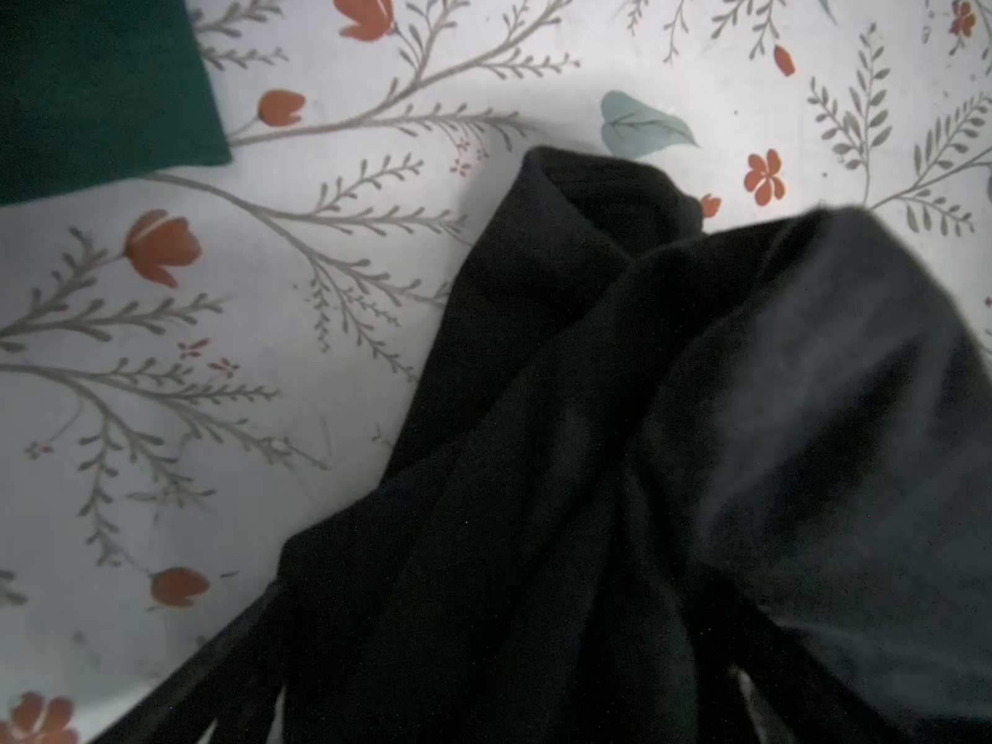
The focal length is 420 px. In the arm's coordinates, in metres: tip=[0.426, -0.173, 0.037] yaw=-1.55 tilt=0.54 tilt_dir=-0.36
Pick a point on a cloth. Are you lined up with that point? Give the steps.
Cloth: pixel (64, 99)
Where the gripper would land: (475, 572)
Error right in the image ~ -0.084 m
Error up in the image ~ 0.101 m
Image right, in the arm's axes = (cos(yaw), sin(yaw)) = (cos(-1.55), sin(-1.55)) = (0.021, -1.000)
Image up, in the arm's axes = (-sin(yaw), cos(yaw)) = (1.000, 0.021)
Move = error right * image right + error up * image up = -0.084 * (0.021, -1.000) + 0.101 * (1.000, 0.021) = (0.099, 0.086) m
Target = tip + move = (0.426, -0.173) + (0.099, 0.086) = (0.525, -0.087) m
Length of the move = sqrt(0.099**2 + 0.086**2) = 0.131 m
Lined up (within 0.02 m)? 0.131 >= 0.02, so no
